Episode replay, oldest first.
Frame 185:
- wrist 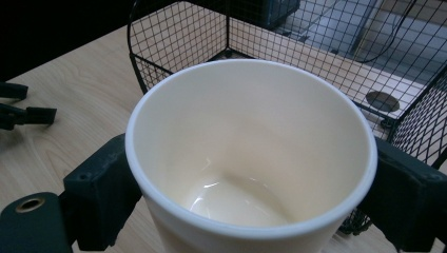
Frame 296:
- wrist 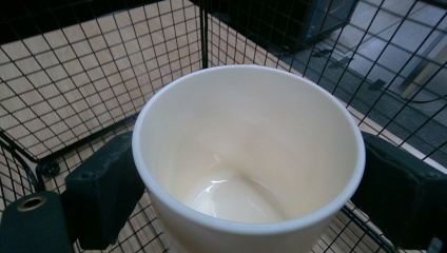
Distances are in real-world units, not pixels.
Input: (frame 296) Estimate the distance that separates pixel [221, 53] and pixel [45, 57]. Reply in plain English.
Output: roughly 25.8 cm
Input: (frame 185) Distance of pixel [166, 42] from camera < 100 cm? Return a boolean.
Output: true
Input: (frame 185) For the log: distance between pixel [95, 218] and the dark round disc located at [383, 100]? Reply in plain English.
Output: Estimated: 42.9 cm.
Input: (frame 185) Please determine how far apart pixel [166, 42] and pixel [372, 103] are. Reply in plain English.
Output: Best guess: 40.9 cm.
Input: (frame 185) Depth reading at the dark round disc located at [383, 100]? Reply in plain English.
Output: That's 36.8 cm.
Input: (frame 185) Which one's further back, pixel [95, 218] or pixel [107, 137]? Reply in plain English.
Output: Pixel [107, 137].
